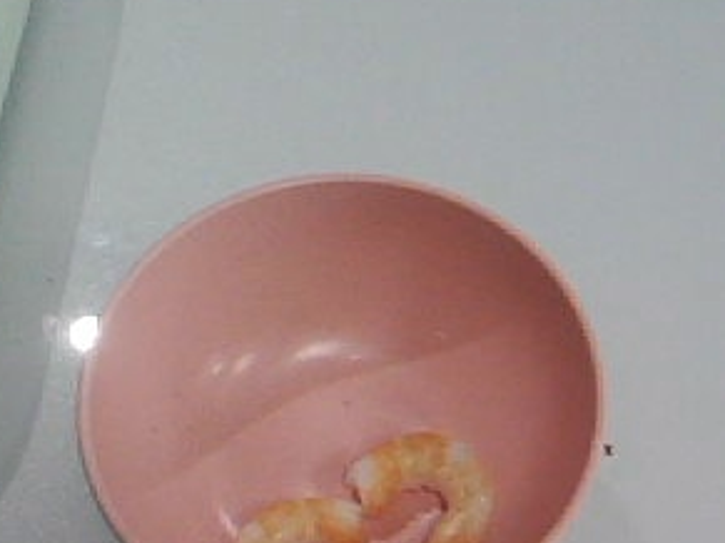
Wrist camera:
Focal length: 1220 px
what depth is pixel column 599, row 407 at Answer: Close to 12.1 in.
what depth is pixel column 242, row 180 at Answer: Close to 16.7 in.
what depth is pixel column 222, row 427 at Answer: Close to 13.9 in.
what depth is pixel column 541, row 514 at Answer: Close to 12.1 in.
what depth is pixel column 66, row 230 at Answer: Close to 16.2 in.
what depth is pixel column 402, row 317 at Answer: Close to 14.3 in.
